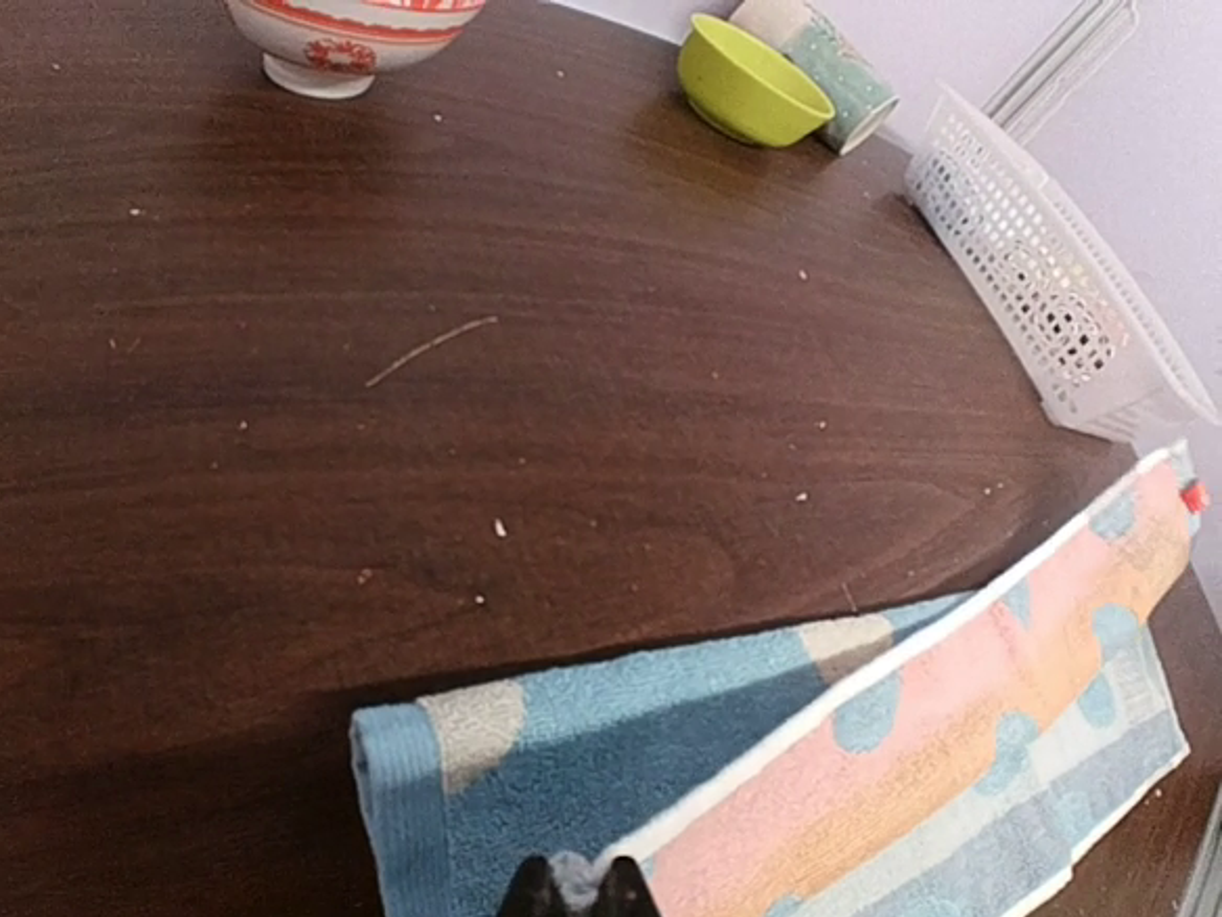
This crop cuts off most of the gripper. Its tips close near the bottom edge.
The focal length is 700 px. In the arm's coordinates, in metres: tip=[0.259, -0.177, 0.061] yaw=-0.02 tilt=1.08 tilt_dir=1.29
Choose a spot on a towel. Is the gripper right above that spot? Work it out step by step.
Towel: at (848, 796)
Going straight down, the gripper lands at: (474, 900)
Offset right in the picture ~ 0.106 m
Offset up in the picture ~ 0.028 m
Picture right, in the arm's axes = (cos(yaw), sin(yaw)) = (cos(-0.02), sin(-0.02)) = (1.000, -0.020)
Picture up, in the arm's axes = (-sin(yaw), cos(yaw)) = (0.020, 1.000)
Move = offset right * picture right + offset up * picture up = 0.106 * (1.000, -0.020) + 0.028 * (0.020, 1.000) = (0.107, 0.026) m
Goal = tip + move = (0.259, -0.177) + (0.107, 0.026) = (0.366, -0.151) m
Length of the move = sqrt(0.107**2 + 0.026**2) = 0.110 m
Lined up (within 0.02 m)? 0.110 >= 0.02, so no
